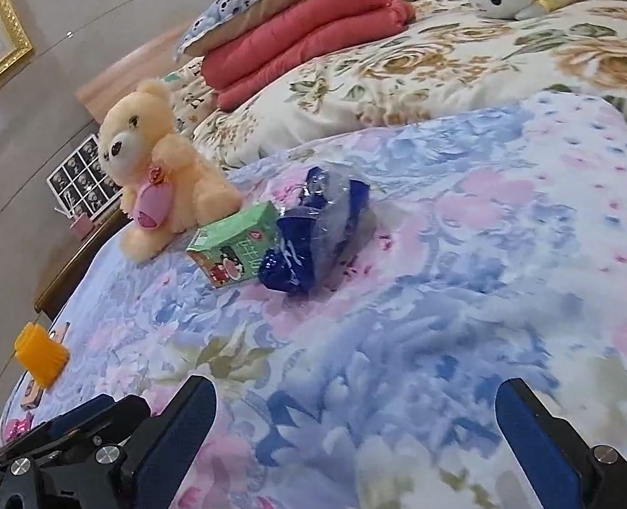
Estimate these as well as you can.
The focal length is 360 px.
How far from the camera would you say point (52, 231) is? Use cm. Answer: About 101.3 centimetres from the camera.
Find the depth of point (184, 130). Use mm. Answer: 1096 millimetres, roughly.
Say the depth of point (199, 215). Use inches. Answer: Roughly 16.1 inches from the viewpoint.
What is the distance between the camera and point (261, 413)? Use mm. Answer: About 186 millimetres.
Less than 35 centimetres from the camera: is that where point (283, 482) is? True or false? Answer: true
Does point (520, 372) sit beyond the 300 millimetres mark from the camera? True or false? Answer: false
